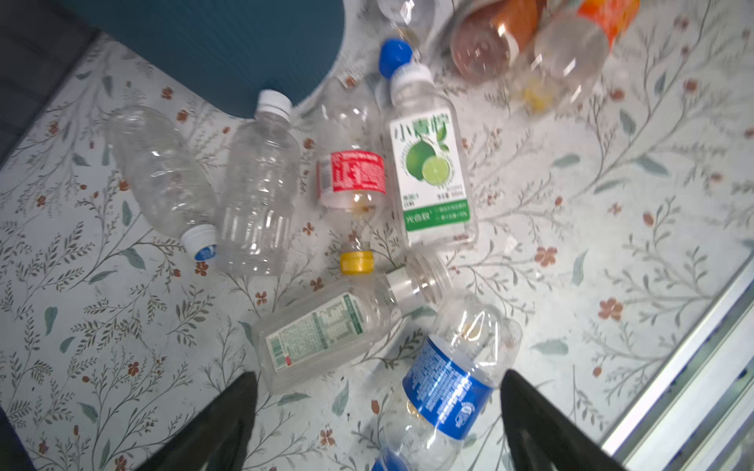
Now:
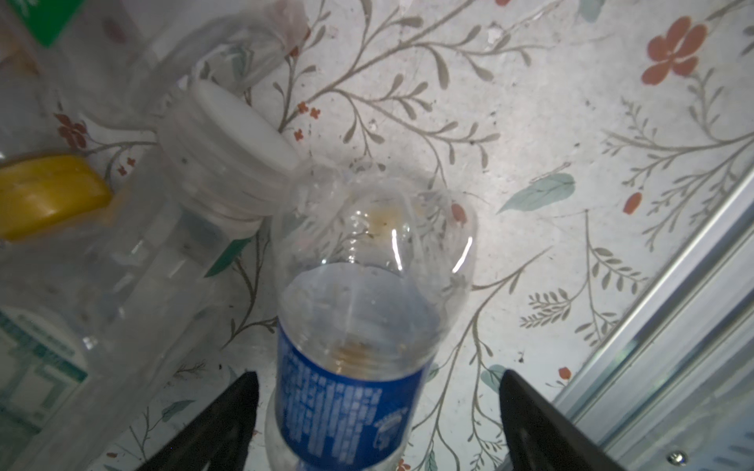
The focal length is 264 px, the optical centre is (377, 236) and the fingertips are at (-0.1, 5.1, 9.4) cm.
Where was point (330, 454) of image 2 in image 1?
[436, 411]
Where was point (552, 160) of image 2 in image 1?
[558, 333]
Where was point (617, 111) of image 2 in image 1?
[588, 323]
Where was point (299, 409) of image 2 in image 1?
[430, 381]
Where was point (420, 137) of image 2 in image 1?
[499, 299]
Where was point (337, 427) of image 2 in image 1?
[446, 395]
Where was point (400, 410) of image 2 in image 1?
[472, 405]
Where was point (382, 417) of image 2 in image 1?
[466, 401]
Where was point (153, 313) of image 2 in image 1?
[387, 320]
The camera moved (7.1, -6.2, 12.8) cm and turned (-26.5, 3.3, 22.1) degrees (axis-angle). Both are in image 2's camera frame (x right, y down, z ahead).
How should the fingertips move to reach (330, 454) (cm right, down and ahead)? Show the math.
Match in image 1: (436, 411)
Lens distortion: small
Corrected for the turn = (436, 411) rotated by (26.5, -3.3, -22.1) degrees = (444, 245)
Parallax in y = 245 − 454 = -209 px
Pixels from centre = 245 − 236 = 9 px
Depth = (focal length × move down − pixels from centre × move ahead) ÷ parallax = (264 × (-6.2) − 9 × 12.8) ÷ (-209) = (-1636.8 − 115.2) ÷ (-209) = -1752 ÷ (-209) = 8.4 cm
Right of the camera ≈ -1.5 cm
Down from the camera ≈ 6.5 cm
Offset = (right, down, depth) − fingertips = (-1.5, 6.5, 8.4) − (-0.1, 5.1, 9.4) = (-1.4, 1.4, -1.0) cm
Between the fingers? yes
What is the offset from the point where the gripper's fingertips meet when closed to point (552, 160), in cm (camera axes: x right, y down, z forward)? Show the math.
Match in image 1: (558, 333)
Lens distortion: small, but non-square pixels can throw off triangulation
Depth ≈ 10.4 cm
Right of the camera ≈ 6.9 cm
Down from the camera ≈ -2.8 cm
Offset = (right, down, depth) − fingertips = (6.9, -2.8, 10.4) − (-0.1, 5.1, 9.4) = (7.0, -7.9, 1.0) cm
Between the fingers? no
